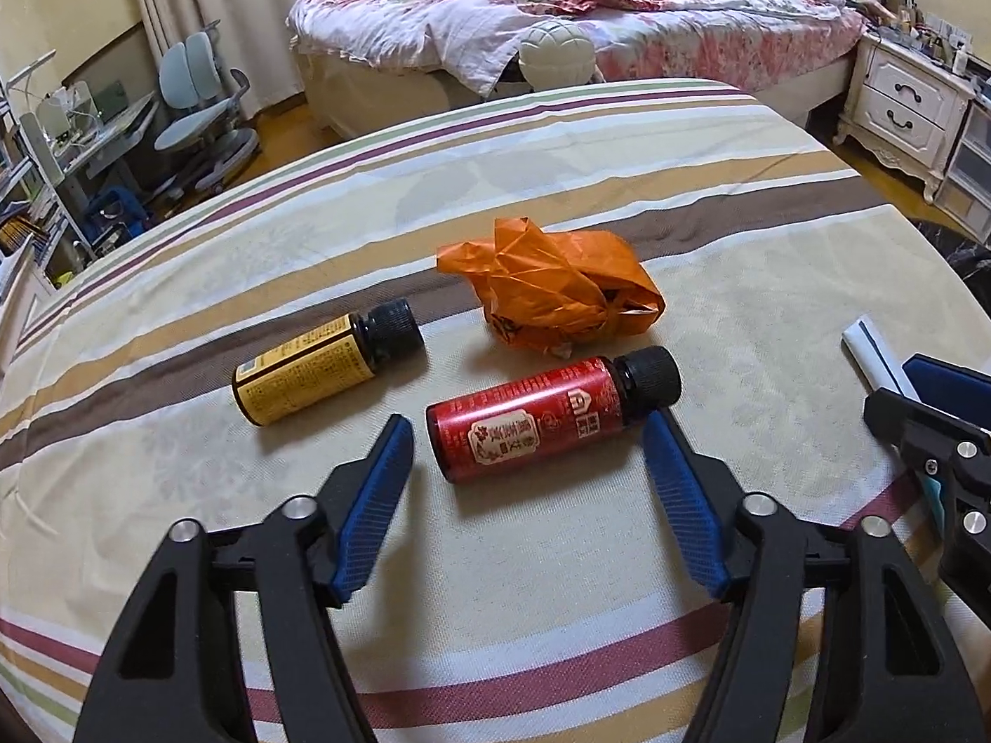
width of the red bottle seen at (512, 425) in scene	2 cm
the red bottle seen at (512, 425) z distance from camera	11 cm
